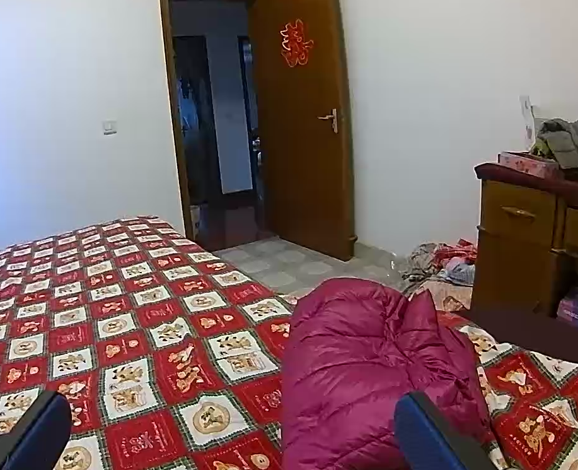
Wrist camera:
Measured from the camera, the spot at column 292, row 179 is 2902 mm away.
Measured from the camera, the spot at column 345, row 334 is 389 mm away.
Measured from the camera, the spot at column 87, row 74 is 1703 mm away.
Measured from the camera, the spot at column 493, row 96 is 1624 mm away.
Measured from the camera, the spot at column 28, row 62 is 1500 mm away.
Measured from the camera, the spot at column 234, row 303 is 715 mm away.
